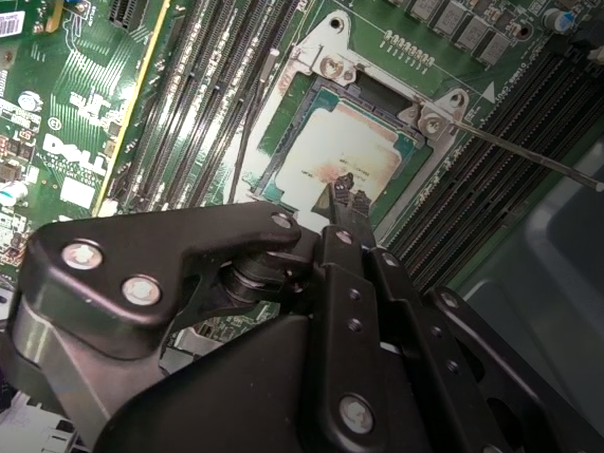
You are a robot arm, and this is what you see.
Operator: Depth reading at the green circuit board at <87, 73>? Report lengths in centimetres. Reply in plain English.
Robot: The depth is 16.2 centimeters.
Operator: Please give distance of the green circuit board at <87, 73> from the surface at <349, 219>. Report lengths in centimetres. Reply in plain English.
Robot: Close to 11.5 centimeters.
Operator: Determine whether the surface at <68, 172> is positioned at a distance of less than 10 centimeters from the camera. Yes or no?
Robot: no
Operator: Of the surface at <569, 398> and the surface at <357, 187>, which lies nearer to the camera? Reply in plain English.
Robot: Pretty sure it's the surface at <569, 398>.
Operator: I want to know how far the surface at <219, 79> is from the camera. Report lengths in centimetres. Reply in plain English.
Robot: Somewhere near 16.1 centimeters.
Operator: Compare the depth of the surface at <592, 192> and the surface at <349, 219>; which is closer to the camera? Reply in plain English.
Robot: It's the surface at <349, 219>.
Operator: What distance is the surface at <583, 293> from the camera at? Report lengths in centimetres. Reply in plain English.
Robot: The surface at <583, 293> sits about 15.5 centimeters away.
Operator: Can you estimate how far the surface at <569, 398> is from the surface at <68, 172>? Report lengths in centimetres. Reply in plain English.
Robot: Estimated: 21.5 centimeters.
